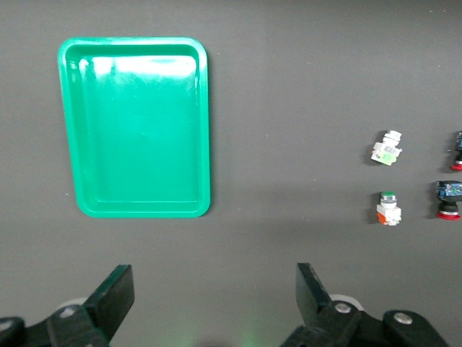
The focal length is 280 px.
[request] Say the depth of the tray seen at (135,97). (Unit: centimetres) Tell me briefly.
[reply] In camera coordinates, the tray seen at (135,97) has a depth of 53 cm.
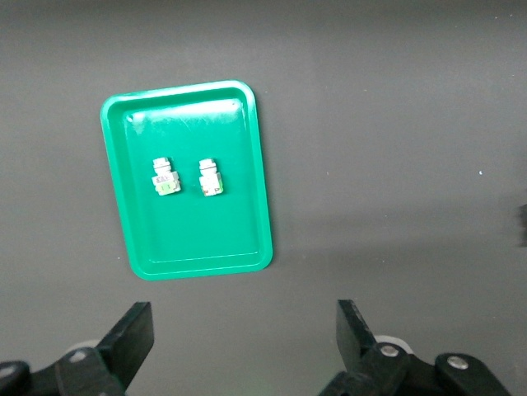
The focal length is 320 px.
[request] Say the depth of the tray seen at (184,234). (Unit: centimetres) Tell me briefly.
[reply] In camera coordinates, the tray seen at (184,234) has a depth of 60 cm.
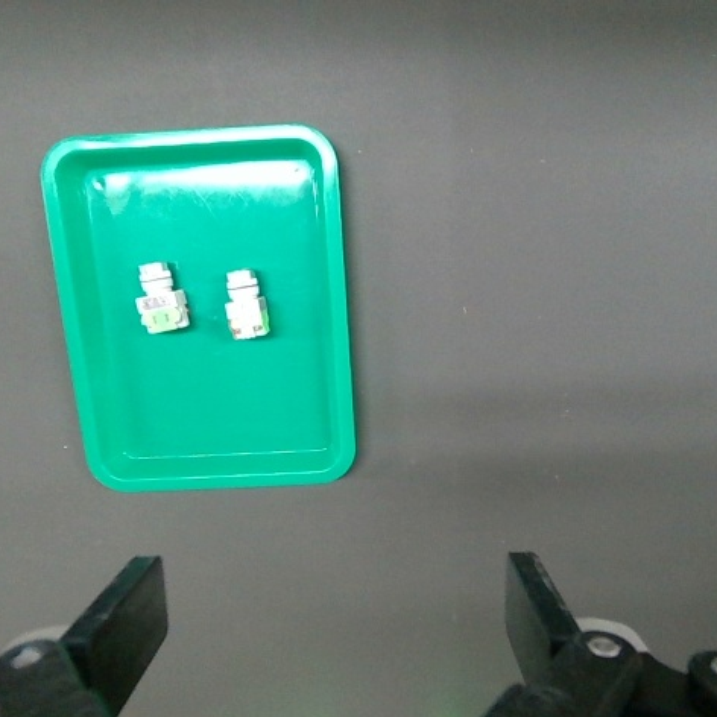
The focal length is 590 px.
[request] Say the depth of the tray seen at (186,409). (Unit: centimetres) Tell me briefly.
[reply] In camera coordinates, the tray seen at (186,409) has a depth of 59 cm.
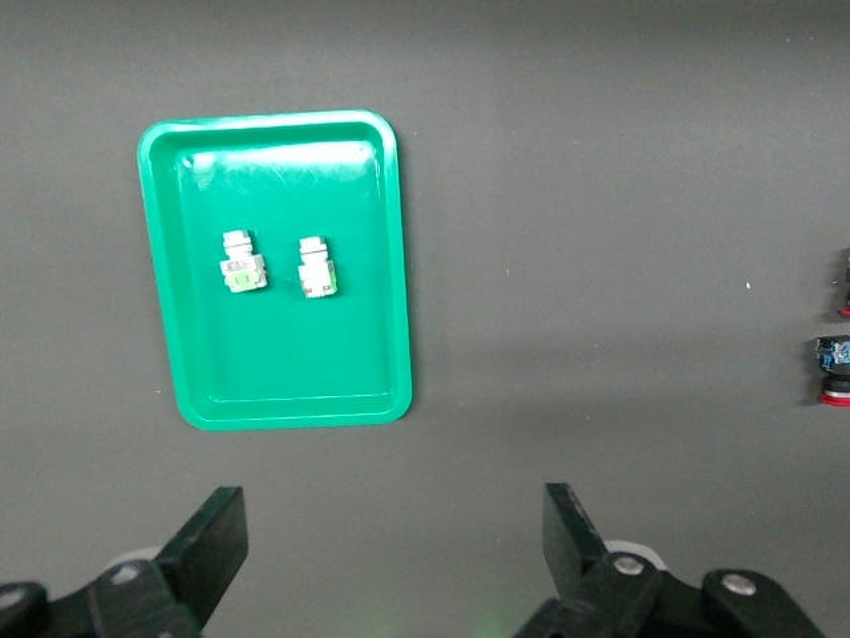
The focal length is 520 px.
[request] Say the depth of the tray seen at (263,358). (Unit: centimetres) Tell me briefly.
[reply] In camera coordinates, the tray seen at (263,358) has a depth of 59 cm.
